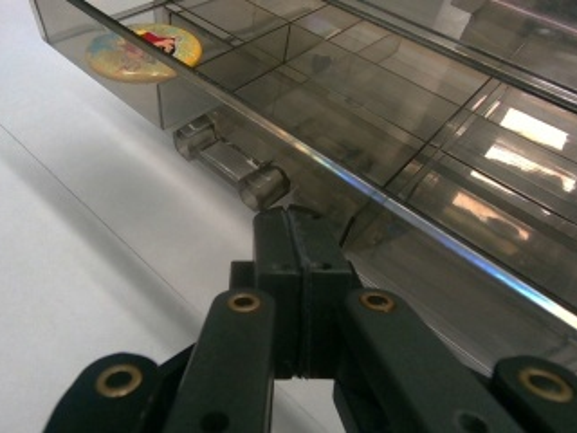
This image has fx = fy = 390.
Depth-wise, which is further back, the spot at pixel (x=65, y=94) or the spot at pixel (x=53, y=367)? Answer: The spot at pixel (x=65, y=94)
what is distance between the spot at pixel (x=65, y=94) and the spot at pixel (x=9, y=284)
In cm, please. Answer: 14.0 cm
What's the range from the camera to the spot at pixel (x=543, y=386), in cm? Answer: 5.8 cm
